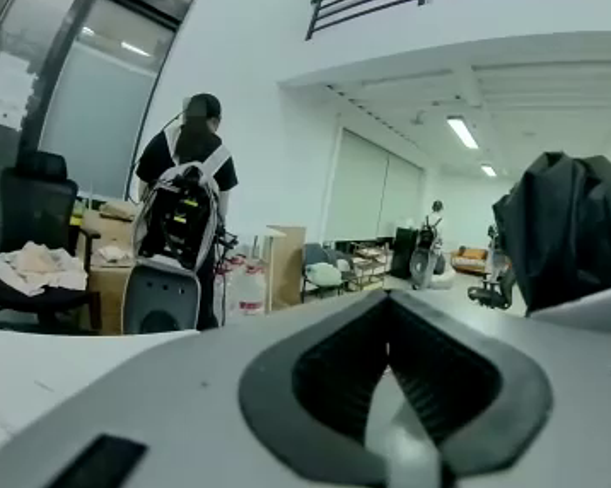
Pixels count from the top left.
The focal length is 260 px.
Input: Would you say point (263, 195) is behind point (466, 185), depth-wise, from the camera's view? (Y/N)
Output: N
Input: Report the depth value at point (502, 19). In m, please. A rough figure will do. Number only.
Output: 0.9
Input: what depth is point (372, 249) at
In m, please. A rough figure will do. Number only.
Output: 4.6
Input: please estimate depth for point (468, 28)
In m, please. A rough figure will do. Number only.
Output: 1.1
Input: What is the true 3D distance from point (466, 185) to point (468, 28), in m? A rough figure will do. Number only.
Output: 5.0
